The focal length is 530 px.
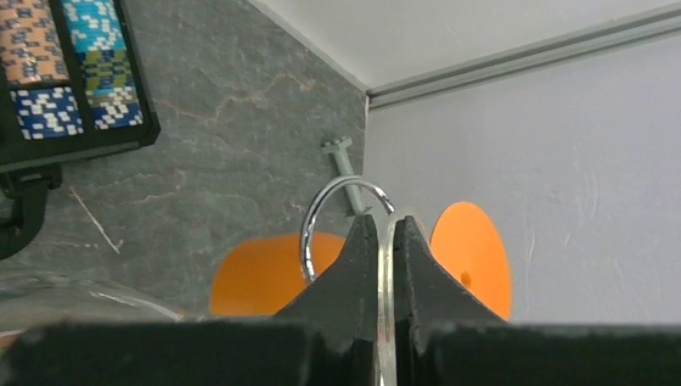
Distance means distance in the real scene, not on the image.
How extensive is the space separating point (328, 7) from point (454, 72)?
8.59 inches

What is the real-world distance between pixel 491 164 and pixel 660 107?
0.224 m

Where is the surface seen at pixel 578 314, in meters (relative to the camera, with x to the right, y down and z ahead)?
(0.275, 0.141, 0.589)

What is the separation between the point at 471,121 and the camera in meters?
0.761

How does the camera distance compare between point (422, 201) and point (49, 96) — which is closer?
point (49, 96)

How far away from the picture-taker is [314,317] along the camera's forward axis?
0.081 m

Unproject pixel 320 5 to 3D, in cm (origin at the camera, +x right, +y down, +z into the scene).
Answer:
(-2.5, -24.7, 68.7)

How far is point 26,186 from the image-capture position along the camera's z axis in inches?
15.33

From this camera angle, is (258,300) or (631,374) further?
(258,300)

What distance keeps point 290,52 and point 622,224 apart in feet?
1.540

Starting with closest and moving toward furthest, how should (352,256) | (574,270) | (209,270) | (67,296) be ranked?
(352,256), (67,296), (209,270), (574,270)

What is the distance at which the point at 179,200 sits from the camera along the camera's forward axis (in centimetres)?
53.7

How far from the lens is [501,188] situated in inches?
27.48

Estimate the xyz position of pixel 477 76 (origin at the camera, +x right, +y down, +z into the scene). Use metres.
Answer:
(0.205, -0.175, 0.763)

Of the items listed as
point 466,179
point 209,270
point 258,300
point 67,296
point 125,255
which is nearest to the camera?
point 258,300

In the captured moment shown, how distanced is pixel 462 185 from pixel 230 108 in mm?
336

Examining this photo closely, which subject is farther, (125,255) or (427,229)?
(427,229)

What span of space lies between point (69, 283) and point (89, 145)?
0.114 m

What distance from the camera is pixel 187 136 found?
1.822 ft

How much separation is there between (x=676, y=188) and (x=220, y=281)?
20.13 inches

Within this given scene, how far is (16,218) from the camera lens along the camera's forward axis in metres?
0.399

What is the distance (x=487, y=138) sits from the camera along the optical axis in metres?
0.735

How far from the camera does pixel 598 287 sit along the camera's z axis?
1.914 feet
